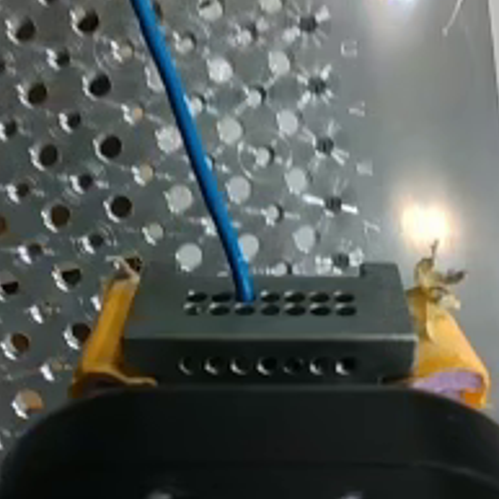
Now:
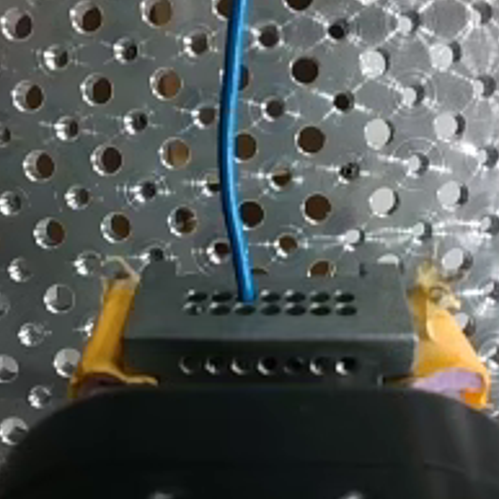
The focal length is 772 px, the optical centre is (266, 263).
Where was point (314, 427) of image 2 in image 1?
on the gripper
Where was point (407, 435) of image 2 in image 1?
on the gripper
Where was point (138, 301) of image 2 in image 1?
on the gripper
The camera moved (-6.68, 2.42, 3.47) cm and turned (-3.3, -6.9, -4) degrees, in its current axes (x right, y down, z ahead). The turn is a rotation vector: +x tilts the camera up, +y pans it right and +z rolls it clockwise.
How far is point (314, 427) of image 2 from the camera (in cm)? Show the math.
Match in image 1: it moves with the camera, so can't triangulate
Depth by eye: about 8.0 cm
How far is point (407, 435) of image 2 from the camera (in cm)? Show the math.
Match in image 1: it moves with the camera, so can't triangulate
Depth by eye: about 7.9 cm
